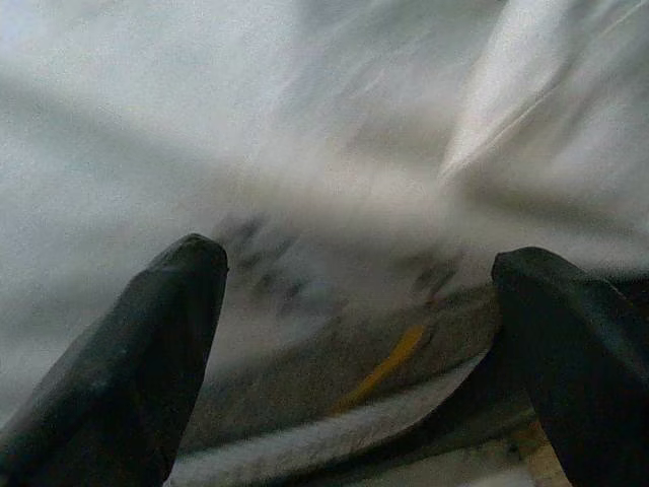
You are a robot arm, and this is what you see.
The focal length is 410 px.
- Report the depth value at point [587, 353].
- 6.6 cm
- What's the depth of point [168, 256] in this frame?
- 8.3 cm
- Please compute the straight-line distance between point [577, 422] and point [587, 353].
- 1.3 cm
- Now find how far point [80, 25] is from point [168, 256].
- 5.4 cm
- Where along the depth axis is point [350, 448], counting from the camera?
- 27.1 cm
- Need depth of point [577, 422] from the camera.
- 7.0 cm
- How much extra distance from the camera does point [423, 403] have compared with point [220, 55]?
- 17.6 cm
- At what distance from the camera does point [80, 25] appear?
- 8.8 cm
